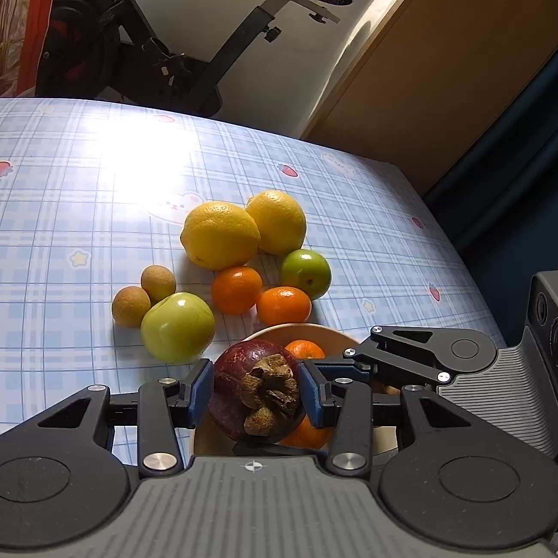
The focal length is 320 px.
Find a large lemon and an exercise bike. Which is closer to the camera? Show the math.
Large lemon: pixel (219, 237), depth ≈ 22.0 cm
Exercise bike: pixel (85, 57), depth ≈ 70.4 cm
Comparison: 22.0 < 70.4
Closer: large lemon
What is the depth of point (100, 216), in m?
0.233
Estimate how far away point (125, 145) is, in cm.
29.2
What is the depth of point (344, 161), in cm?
48.6
